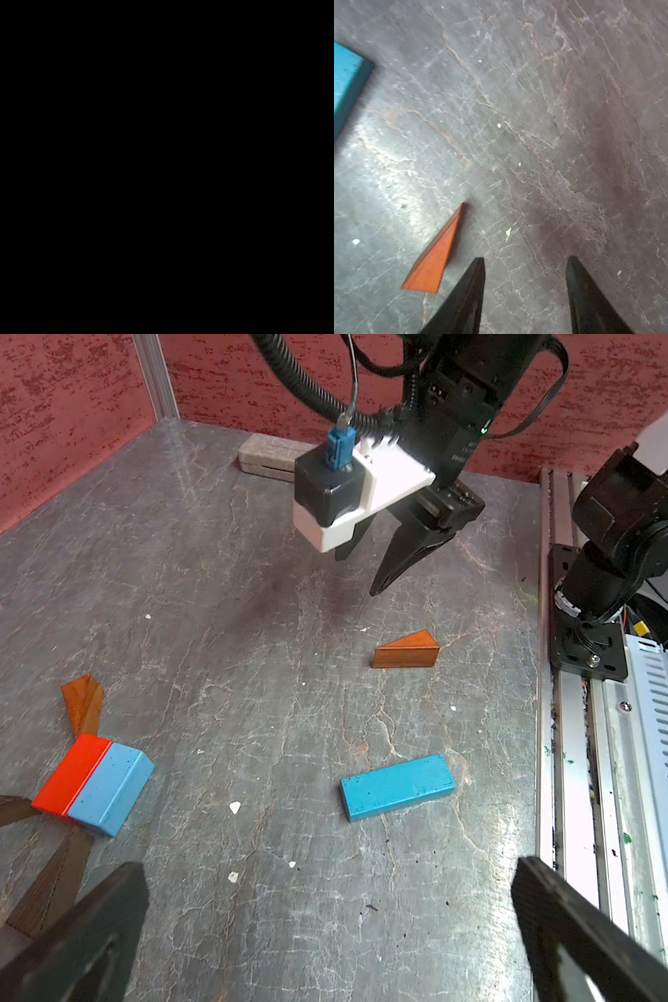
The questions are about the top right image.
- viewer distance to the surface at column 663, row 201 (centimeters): 19.8
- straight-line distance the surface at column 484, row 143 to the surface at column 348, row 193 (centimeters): 11.2
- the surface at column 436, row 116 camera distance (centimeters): 16.6
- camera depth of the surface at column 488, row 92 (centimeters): 16.7
